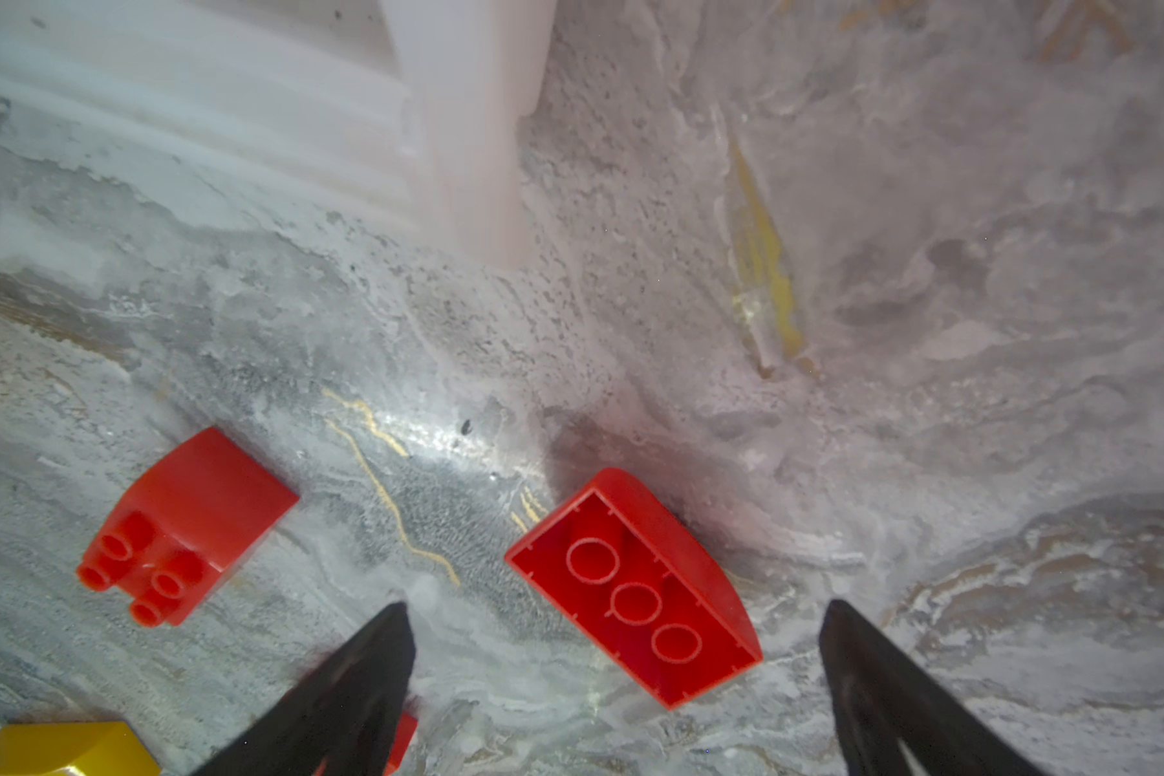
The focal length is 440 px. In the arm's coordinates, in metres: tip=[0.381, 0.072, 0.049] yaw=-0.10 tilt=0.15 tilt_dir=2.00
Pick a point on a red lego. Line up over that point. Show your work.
Red lego: at (184, 524)
Going straight down, the gripper lands at: (613, 570)
Error right in the picture ≈ -0.119 m
Error up in the picture ≈ 0.003 m
Picture right, in the arm's axes = (cos(yaw), sin(yaw)) = (cos(-0.10), sin(-0.10)) = (0.995, -0.100)
Picture up, in the arm's axes = (-sin(yaw), cos(yaw)) = (0.100, 0.995)
Move = error right × picture right + error up × picture up = -0.119 × (0.995, -0.100) + 0.003 × (0.100, 0.995) = (-0.118, 0.015) m
Target = tip + move = (0.381, 0.072) + (-0.118, 0.015) = (0.263, 0.087) m
Length of the move = √((-0.118)² + 0.015²) = 0.119 m
Lined up before moving (within 0.02 m)? 0.119 ≥ 0.02, so no
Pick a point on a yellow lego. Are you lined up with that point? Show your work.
Yellow lego: at (94, 750)
Going straight down, the gripper lands at: (613, 570)
Error right in the picture ≈ -0.213 m
Error up in the picture ≈ -0.114 m
Picture right, in the arm's axes = (cos(yaw), sin(yaw)) = (cos(-0.10), sin(-0.10)) = (0.995, -0.100)
Picture up, in the arm's axes = (-sin(yaw), cos(yaw)) = (0.100, 0.995)
Move = error right × picture right + error up × picture up = -0.213 × (0.995, -0.100) + (-0.114) × (0.100, 0.995) = (-0.223, -0.092) m
Target = tip + move = (0.381, 0.072) + (-0.223, -0.092) = (0.158, -0.020) m
Length of the move = √((-0.223)² + (-0.092)²) = 0.241 m
Lined up (within 0.02 m)? 0.241 ≥ 0.02, so no
